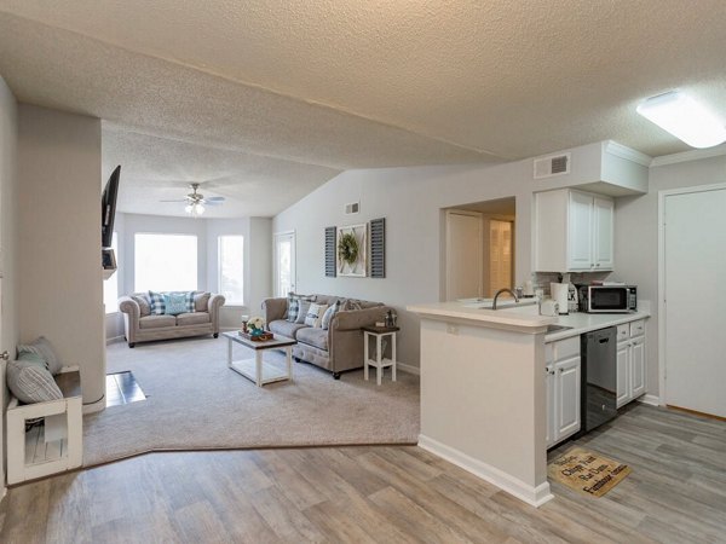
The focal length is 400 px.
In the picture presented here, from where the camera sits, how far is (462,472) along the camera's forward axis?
2.63 metres

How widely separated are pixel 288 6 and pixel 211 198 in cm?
434

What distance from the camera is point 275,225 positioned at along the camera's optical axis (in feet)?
27.3

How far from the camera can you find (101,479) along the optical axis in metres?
2.54

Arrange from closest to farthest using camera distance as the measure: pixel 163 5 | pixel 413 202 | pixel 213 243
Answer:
1. pixel 163 5
2. pixel 413 202
3. pixel 213 243

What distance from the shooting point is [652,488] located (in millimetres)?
2453

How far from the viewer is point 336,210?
252 inches

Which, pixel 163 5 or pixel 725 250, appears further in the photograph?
pixel 725 250

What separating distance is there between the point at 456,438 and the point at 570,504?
733 millimetres

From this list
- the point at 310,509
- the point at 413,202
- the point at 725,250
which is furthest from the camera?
the point at 413,202

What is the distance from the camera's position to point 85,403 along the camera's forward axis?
3.47m

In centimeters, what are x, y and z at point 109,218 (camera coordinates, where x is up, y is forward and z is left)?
(48, 361, 228)

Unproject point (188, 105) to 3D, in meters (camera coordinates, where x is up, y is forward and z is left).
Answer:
(1.17, 2.83, 1.23)

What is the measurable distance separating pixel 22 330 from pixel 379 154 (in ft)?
11.1

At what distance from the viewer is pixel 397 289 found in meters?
5.32

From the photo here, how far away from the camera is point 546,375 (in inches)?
106

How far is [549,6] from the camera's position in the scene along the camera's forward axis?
5.38ft

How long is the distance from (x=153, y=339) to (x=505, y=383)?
19.7ft

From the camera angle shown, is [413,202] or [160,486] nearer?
[160,486]

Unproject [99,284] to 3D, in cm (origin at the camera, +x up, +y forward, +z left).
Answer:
(-11, 349, 228)

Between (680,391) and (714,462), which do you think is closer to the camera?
(714,462)

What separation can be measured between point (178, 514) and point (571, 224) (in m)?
3.69

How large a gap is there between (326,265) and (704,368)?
16.0 ft
